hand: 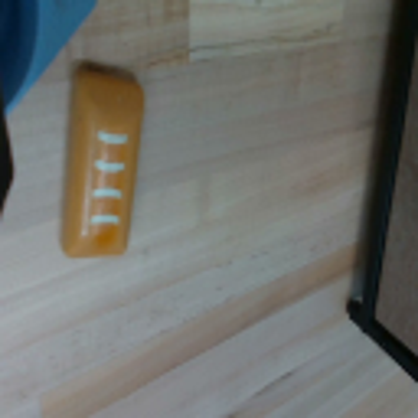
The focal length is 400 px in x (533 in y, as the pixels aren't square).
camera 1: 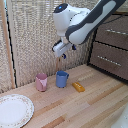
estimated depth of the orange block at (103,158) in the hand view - 31.3cm
